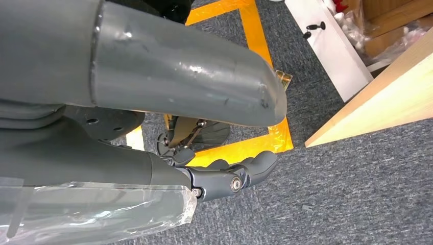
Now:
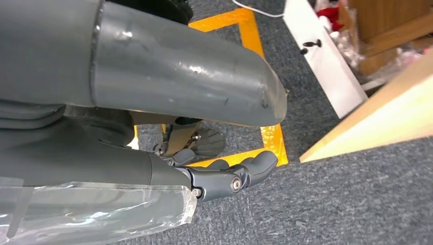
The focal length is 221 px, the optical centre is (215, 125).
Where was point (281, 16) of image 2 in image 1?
[282, 0]
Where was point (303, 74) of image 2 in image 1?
[306, 58]
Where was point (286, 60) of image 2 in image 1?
[288, 45]
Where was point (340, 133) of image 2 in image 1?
[350, 111]
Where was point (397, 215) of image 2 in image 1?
[403, 196]
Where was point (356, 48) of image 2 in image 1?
[361, 29]
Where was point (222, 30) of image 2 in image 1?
[223, 17]
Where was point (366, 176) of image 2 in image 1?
[372, 158]
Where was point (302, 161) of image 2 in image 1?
[307, 146]
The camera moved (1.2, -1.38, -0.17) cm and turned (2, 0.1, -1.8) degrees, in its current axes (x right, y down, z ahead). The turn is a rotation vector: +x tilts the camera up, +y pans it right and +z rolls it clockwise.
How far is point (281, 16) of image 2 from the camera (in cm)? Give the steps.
In image 1: (282, 0)
Lens distortion: small
Without the rotation = (282, 0) rotated by (-2, -0.1, 1.8) degrees = (284, 12)
Disparity in y = 12 - 16 = -4 px, too small to triangulate
Depth ≈ 79.7 cm
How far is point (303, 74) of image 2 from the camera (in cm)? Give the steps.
In image 1: (306, 58)
Lens distortion: small
Without the rotation = (306, 58) rotated by (-2, -0.1, 1.8) degrees = (307, 69)
Disparity in y = 69 - 74 = -5 px, too small to triangulate
Depth ≈ 72.6 cm
